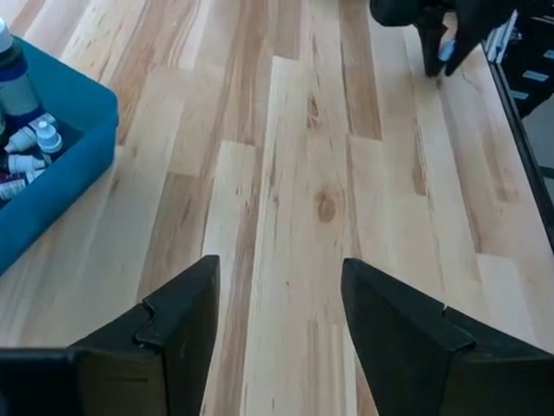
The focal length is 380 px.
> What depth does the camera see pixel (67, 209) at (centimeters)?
30.4 centimeters
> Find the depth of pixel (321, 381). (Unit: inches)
11.4 inches
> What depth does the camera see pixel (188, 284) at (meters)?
0.082 meters
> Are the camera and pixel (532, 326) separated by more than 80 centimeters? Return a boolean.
False
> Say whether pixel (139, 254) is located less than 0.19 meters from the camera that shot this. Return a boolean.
False
